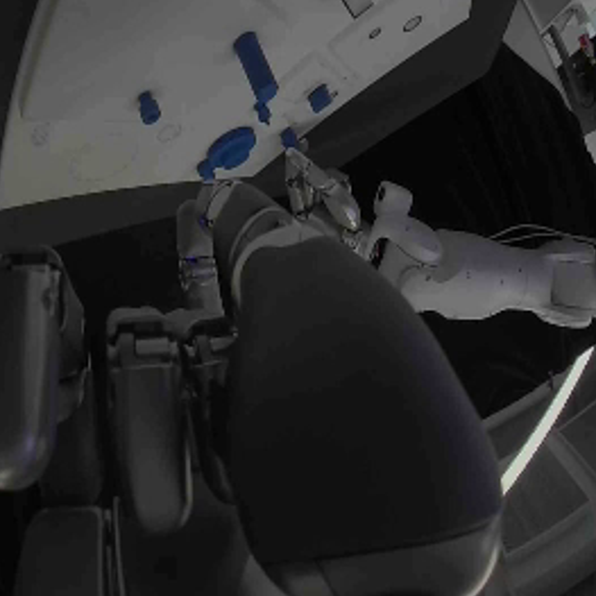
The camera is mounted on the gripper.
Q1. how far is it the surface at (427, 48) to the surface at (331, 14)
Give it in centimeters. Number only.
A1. 22.4

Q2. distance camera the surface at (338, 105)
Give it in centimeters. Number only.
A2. 38.4

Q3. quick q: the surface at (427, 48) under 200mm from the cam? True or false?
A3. False.

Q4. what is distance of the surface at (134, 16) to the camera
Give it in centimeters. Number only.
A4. 10.8

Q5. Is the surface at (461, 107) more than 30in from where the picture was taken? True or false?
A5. True.

